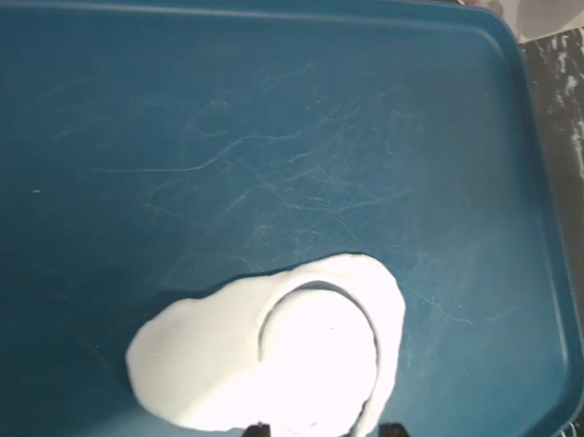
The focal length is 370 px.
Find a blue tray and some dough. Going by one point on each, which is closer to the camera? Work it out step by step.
Blue tray: at (86, 142), depth ≈ 14.0 cm
Dough: at (279, 353), depth ≈ 16.4 cm
Comparison: 14.0 < 16.4
Closer to the camera: blue tray
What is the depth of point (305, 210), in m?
0.18
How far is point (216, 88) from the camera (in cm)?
16.5
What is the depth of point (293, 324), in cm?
16.8
